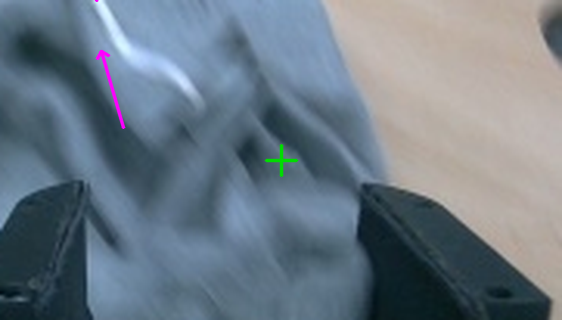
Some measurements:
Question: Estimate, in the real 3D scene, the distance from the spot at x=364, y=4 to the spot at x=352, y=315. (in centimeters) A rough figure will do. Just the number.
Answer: 19

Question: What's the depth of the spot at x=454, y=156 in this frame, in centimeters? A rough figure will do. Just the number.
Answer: 23

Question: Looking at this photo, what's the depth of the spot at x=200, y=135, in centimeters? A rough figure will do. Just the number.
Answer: 18

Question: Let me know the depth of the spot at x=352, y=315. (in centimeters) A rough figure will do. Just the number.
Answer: 10

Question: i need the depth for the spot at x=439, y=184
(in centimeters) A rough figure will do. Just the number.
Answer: 23

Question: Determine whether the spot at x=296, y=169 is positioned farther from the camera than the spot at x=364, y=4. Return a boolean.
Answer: False

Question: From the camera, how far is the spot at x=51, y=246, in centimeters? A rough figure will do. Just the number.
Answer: 8

